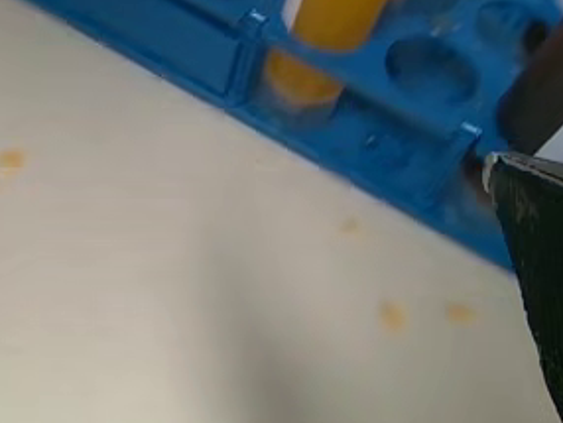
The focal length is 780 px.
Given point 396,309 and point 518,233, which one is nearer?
point 518,233

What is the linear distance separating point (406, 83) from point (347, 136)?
1.24 inches

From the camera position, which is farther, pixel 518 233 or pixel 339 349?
pixel 339 349

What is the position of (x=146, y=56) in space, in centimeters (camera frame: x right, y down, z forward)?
(-4.5, -5.2, 25.5)

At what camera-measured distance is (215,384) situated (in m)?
0.22

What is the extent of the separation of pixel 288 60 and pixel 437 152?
0.05 metres

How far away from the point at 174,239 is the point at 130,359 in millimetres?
39

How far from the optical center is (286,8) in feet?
0.74

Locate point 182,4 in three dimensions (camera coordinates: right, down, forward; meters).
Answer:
(-0.030, -0.064, 0.233)

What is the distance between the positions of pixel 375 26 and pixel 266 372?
0.346 ft

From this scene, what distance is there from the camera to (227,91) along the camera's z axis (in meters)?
0.25

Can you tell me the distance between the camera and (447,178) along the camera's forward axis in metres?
0.24

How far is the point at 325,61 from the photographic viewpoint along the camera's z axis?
8.86 inches

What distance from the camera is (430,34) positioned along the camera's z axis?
9.42 inches

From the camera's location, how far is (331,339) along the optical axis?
232mm

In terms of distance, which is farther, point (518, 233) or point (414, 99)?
point (414, 99)

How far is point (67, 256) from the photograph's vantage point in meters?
0.23

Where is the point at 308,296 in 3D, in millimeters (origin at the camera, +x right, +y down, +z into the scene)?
(7, 25, 237)

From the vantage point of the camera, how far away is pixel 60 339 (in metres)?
0.21

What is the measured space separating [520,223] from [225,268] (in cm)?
14.4
